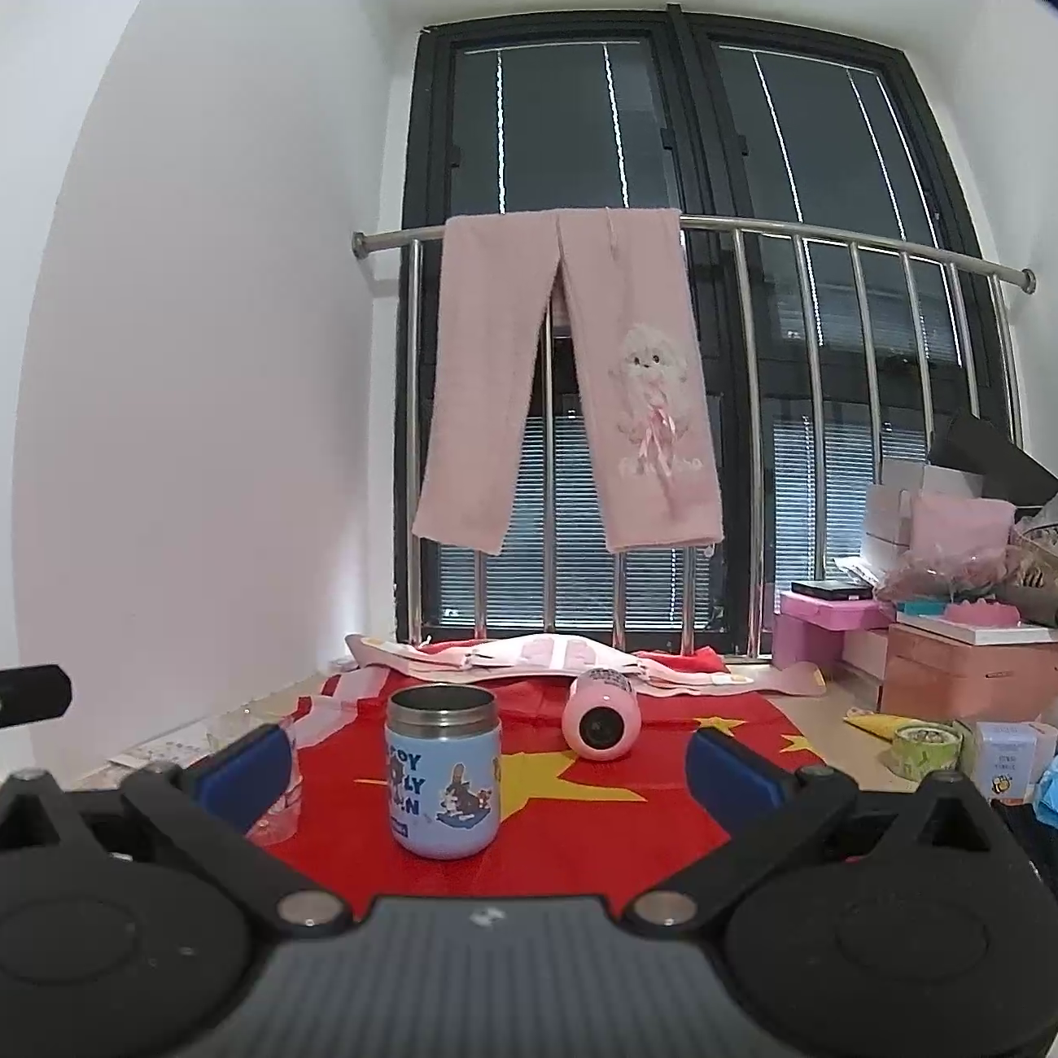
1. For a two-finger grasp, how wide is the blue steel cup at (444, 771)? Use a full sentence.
Measured across, the blue steel cup at (444, 771) comes to 7.8 cm.
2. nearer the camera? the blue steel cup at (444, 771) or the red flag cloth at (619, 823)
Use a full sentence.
Between the blue steel cup at (444, 771) and the red flag cloth at (619, 823), the one closer to the camera is the blue steel cup.
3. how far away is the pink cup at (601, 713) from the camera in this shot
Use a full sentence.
From the lens, the pink cup at (601, 713) is about 58.9 cm away.
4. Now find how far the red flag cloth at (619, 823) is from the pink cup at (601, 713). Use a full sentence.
In the real scene, the pink cup at (601, 713) and the red flag cloth at (619, 823) are separated by 15.2 cm, point to point.
